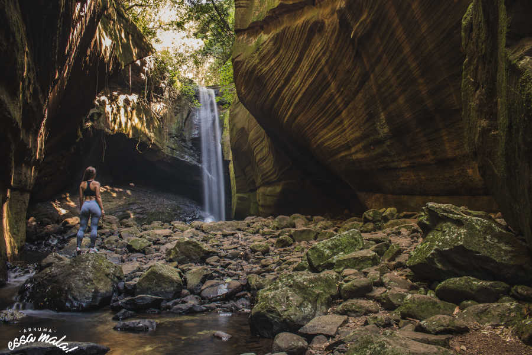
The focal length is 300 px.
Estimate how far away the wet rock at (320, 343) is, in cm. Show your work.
Edge pixels: (310, 342), (328, 342)
Physical size ~ 15.7 cm
Size in pixels = 328 - 310 = 18 px
Distance = focal length * physical size / size in pixels = 300 * 15.7 / 18 = 261.7 cm
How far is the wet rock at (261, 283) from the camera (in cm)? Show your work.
Edge pixels: (246, 279), (272, 279)
Physical size ~ 38.5 cm
Size in pixels = 272 - 246 = 26 px
Distance = focal length * physical size / size in pixels = 300 * 38.5 / 26 = 444.2 cm
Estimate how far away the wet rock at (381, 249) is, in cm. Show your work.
Edge pixels: (388, 241), (377, 255)
Physical size ~ 23.8 cm
Size in pixels = sqrt((388 - 377)**2 + (255 - 241)**2) = 18 px
Distance = focal length * physical size / size in pixels = 300 * 23.8 / 18 = 396.7 cm
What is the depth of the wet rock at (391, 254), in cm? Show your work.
Edge pixels: (397, 244), (383, 262)
Physical size ~ 31.1 cm
Size in pixels = sqrt((397 - 383)**2 + (262 - 244)**2) = 23 px
Distance = focal length * physical size / size in pixels = 300 * 31.1 / 23 = 405.7 cm
